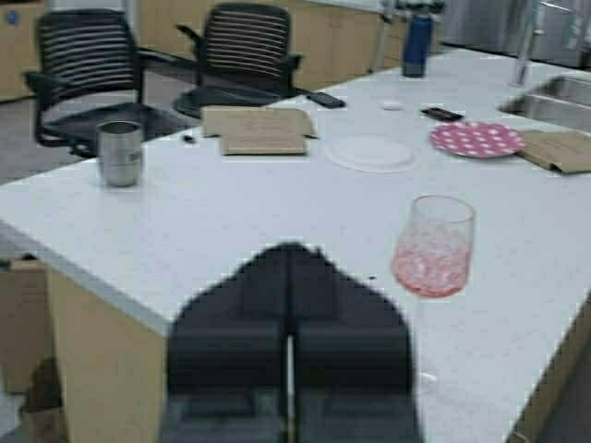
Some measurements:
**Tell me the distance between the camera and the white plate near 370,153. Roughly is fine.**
1308 mm

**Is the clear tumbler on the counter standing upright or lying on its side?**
Standing upright

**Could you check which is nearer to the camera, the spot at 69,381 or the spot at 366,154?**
the spot at 69,381

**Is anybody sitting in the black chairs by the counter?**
No, they're empty

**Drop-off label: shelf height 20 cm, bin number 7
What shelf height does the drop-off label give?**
20 cm

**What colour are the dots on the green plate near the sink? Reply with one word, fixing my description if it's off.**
Pink-not-green

